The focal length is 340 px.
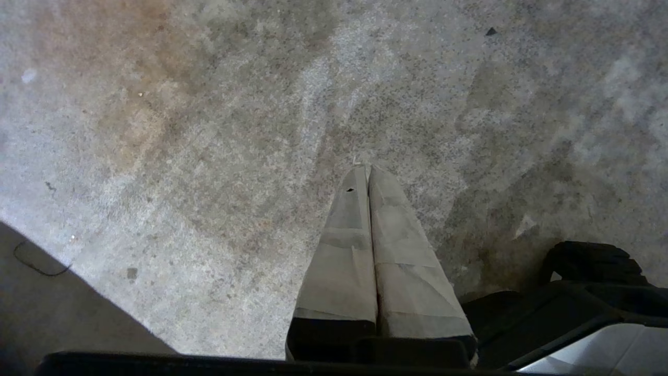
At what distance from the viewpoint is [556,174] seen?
0.506 m

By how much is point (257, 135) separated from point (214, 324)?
1.102 feet

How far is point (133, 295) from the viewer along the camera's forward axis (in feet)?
1.905

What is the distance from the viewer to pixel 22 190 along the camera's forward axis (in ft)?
1.807

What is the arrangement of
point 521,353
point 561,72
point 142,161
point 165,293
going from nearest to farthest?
1. point 521,353
2. point 561,72
3. point 142,161
4. point 165,293

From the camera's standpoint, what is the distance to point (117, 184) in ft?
1.773

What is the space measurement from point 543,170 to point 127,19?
65.6cm

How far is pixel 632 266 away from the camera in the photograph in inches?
16.72

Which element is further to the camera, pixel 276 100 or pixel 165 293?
pixel 165 293

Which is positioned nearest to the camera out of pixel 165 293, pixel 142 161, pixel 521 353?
pixel 521 353

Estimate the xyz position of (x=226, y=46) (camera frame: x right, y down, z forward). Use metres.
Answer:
(-0.158, -0.215, 0.489)

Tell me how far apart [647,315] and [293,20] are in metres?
0.532

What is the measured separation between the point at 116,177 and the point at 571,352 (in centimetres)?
63.2

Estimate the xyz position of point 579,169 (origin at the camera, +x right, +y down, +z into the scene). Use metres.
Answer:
(0.367, -0.037, 0.503)

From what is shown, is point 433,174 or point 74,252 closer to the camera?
point 433,174

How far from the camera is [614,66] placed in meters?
0.470

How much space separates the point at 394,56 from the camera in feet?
1.579

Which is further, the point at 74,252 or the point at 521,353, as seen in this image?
the point at 74,252

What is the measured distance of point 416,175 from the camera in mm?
516

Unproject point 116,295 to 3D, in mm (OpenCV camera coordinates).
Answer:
(-381, 177, 583)

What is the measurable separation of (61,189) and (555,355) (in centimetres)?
70.6

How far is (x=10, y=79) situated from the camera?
0.514 metres

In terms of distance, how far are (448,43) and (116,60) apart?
0.489 m
